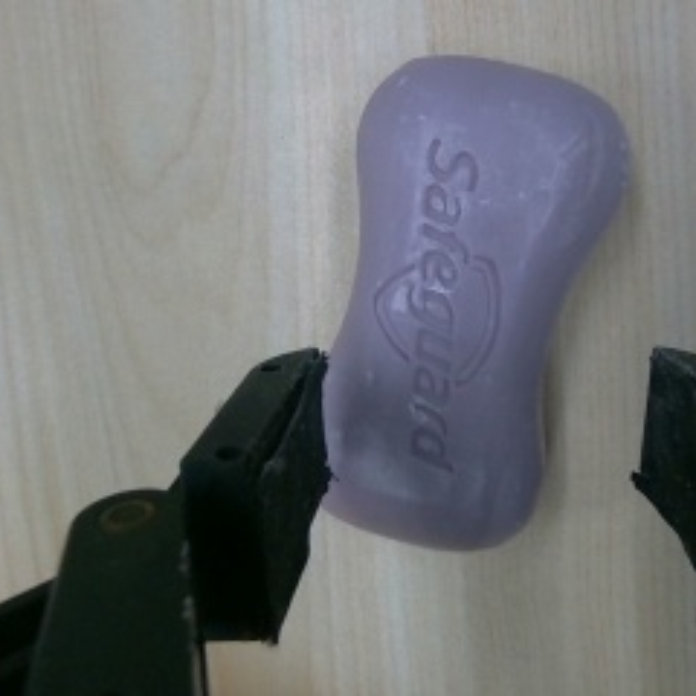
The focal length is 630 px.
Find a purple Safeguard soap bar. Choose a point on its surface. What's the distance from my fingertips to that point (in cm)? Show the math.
Where the fingertips would meet: at (488, 390), depth ≈ 11.4 cm
Purple Safeguard soap bar: at (491, 143), depth ≈ 11.0 cm
Forward = object depth - fingertip depth = 11.0 - 11.4 = -0.4 cm
Right of the fingertips ≈ 0.0 cm
Down from the fingertips ≈ -4.3 cm
Total distance = √(forward² + right² + down²) = √((-0.4)² + 0.0² + (-4.3)²) = 4.3 cm
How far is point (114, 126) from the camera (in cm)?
14.9
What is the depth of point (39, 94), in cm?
15.1
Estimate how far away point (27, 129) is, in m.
0.15
